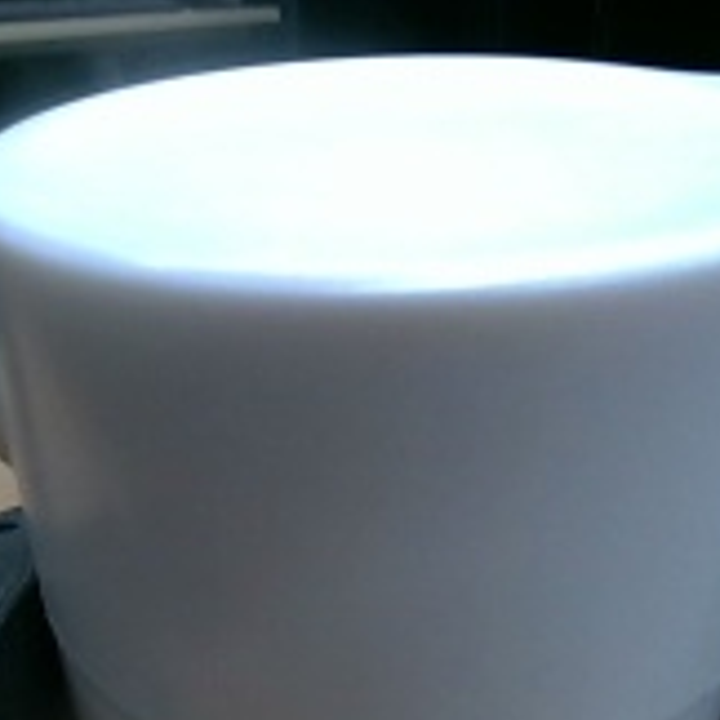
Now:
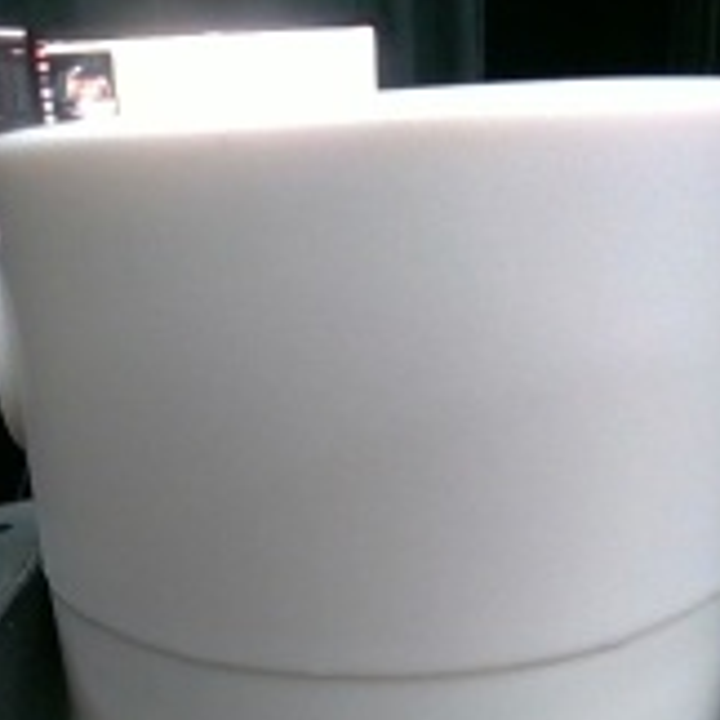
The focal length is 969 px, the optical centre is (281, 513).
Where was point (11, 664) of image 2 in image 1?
on the gripper
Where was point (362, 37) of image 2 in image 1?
out of view
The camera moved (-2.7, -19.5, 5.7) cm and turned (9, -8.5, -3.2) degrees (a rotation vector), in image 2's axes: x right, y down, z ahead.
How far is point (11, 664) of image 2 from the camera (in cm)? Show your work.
In image 1: it moves with the camera, so can't triangulate
Depth ~ 8.0 cm
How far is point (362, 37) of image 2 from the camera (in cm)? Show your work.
In image 1: out of view, so can't triangulate
Depth ~ 178.5 cm
